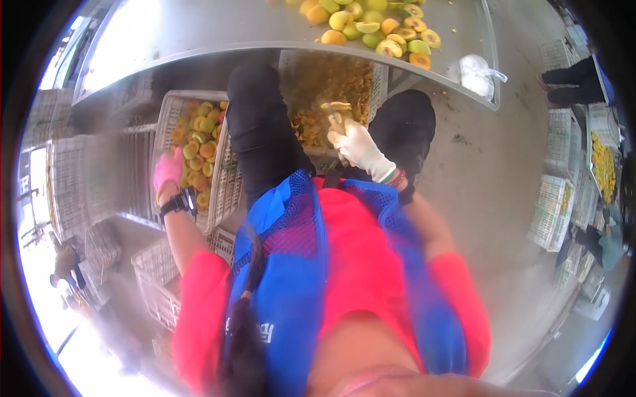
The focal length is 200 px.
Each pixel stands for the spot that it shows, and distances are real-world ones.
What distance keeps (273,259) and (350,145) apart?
24.1cm

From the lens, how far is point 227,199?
31.47 inches

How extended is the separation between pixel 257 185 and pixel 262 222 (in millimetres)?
146

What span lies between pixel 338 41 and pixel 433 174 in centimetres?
77.4

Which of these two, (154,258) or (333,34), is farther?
(154,258)

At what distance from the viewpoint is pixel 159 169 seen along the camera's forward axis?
0.353 metres

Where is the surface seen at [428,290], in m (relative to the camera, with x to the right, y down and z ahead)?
(0.127, 0.108, 0.214)

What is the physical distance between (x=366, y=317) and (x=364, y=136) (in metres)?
0.298

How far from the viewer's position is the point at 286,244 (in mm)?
251

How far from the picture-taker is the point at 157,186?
34.7 cm

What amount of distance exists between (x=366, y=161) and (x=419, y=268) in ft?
0.682

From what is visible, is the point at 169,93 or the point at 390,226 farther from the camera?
the point at 169,93

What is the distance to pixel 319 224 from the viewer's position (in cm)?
29.5

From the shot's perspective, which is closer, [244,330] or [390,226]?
[244,330]

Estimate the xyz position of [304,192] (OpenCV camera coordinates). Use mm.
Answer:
(-40, -20, 367)

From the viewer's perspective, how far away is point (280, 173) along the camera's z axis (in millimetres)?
444

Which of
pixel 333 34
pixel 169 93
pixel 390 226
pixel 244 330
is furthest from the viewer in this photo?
pixel 169 93

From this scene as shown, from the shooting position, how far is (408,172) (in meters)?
0.478

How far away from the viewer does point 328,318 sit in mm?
175

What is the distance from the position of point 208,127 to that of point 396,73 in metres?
0.765

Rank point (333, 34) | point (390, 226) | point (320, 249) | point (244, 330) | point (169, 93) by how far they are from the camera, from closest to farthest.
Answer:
1. point (244, 330)
2. point (320, 249)
3. point (390, 226)
4. point (333, 34)
5. point (169, 93)

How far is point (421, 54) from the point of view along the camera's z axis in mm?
371

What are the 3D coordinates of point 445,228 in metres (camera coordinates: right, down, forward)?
(0.670, 0.142, 1.005)
